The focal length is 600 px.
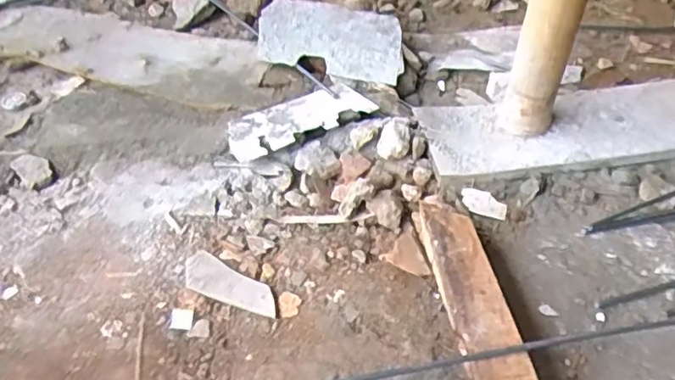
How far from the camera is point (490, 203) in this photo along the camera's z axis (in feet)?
2.64

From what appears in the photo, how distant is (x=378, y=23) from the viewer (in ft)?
3.29

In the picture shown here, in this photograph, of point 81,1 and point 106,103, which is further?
point 81,1

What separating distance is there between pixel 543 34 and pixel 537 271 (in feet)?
0.96

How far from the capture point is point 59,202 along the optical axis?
0.77 metres

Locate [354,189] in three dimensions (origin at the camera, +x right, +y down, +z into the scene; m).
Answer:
(0.021, -0.001, 0.768)

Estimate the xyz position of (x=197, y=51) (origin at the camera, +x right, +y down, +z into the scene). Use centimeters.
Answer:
(-22.6, -22.3, 96.4)

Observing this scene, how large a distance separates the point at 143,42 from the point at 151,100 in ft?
0.48

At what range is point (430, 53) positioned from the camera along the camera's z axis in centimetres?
101.7

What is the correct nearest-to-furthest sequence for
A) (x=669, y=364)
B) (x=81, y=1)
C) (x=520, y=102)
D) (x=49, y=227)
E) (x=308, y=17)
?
(x=669, y=364), (x=49, y=227), (x=520, y=102), (x=308, y=17), (x=81, y=1)

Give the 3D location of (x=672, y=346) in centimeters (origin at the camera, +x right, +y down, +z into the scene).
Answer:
(37.9, 17.7, 67.8)

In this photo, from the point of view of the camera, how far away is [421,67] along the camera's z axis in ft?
3.24

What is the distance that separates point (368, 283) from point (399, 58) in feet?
1.35

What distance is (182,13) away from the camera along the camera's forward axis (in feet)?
3.49

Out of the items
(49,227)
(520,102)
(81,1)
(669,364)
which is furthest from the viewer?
(81,1)

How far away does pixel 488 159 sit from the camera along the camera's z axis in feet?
2.75

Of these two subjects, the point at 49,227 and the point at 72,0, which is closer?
the point at 49,227

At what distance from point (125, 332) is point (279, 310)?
170mm

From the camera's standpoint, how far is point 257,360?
64.3 centimetres

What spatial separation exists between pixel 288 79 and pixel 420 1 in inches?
13.74

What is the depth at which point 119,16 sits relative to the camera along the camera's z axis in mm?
1063

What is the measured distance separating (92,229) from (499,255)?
514 mm
